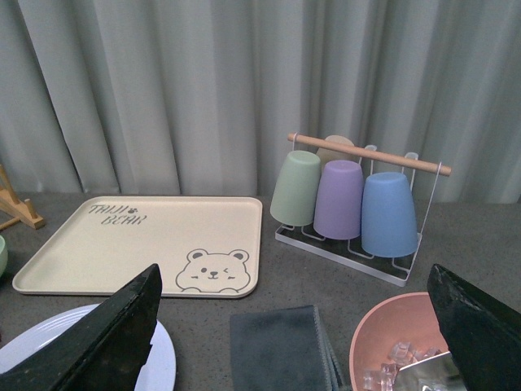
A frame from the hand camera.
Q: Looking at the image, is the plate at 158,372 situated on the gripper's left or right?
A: left
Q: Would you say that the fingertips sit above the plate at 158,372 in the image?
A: yes
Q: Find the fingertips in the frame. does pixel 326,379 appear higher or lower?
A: lower
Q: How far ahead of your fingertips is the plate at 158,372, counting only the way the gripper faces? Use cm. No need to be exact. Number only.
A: 13
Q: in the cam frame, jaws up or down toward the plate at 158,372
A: down
